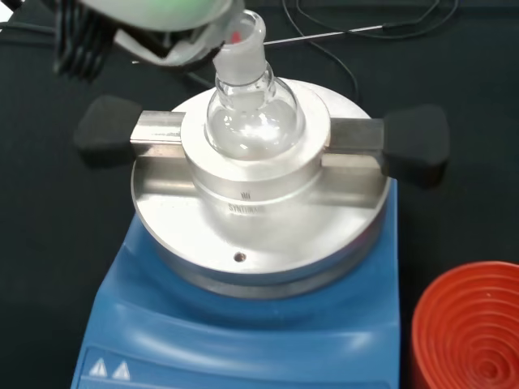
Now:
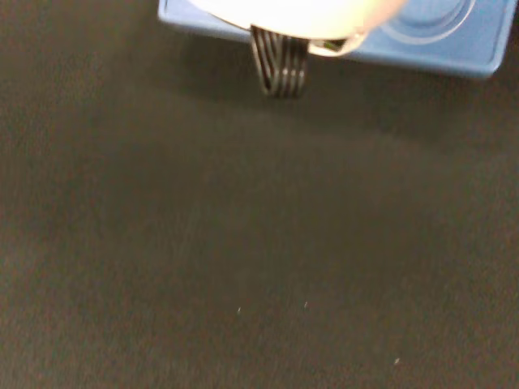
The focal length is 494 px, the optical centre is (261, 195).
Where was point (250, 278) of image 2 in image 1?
out of view
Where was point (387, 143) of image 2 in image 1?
out of view
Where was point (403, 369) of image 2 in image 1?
out of view
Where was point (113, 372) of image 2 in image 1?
out of view
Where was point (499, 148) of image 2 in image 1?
out of view
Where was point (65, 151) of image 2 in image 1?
out of view
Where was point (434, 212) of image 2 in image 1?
out of view
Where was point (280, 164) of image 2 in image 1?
out of view
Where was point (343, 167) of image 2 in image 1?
out of view
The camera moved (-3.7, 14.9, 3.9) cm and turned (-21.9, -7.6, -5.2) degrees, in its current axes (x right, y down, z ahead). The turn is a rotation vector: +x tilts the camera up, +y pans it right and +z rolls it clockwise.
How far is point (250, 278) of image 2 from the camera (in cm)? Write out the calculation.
Match in image 1: out of view, so can't triangulate
Estimated depth ~ 22.5 cm
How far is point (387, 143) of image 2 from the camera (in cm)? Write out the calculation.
Match in image 1: out of view, so can't triangulate
Estimated depth ~ 23.5 cm
